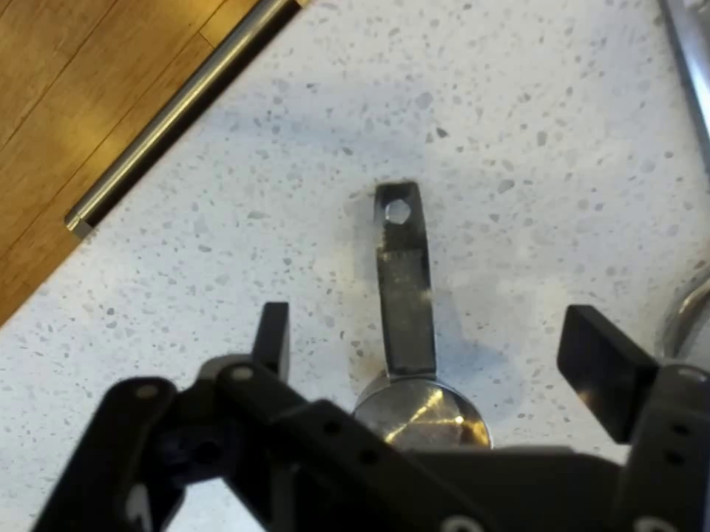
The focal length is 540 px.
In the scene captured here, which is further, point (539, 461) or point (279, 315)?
point (279, 315)

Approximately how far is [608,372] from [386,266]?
8.0 cm

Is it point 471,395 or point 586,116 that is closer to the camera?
point 586,116

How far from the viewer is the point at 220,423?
11.1cm

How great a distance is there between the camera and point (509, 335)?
0.719 feet

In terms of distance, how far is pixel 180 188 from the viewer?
0.619 ft

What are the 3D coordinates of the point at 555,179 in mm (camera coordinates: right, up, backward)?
(68, 29, -189)

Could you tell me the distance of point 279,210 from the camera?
19.3 cm

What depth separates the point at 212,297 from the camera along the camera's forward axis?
210mm

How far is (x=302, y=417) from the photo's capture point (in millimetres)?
94

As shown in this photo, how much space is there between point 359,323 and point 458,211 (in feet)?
0.192

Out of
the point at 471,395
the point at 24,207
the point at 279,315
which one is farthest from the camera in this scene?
the point at 24,207

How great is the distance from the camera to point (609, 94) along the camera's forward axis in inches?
6.95

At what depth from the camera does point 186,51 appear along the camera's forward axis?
1048 millimetres

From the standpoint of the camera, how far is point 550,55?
0.560 feet

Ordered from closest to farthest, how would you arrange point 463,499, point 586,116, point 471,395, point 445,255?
point 463,499
point 586,116
point 445,255
point 471,395

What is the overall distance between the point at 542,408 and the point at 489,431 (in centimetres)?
2.5

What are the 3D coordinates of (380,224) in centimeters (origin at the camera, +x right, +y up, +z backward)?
(0.9, 1.4, -19.0)

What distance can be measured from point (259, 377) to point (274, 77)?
10.2 cm

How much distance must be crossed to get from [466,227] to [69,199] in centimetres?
121.8

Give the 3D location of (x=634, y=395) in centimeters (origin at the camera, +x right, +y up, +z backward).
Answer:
(6.4, -3.0, -12.9)

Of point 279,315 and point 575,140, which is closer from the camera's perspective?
point 279,315

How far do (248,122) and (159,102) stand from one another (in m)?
1.028
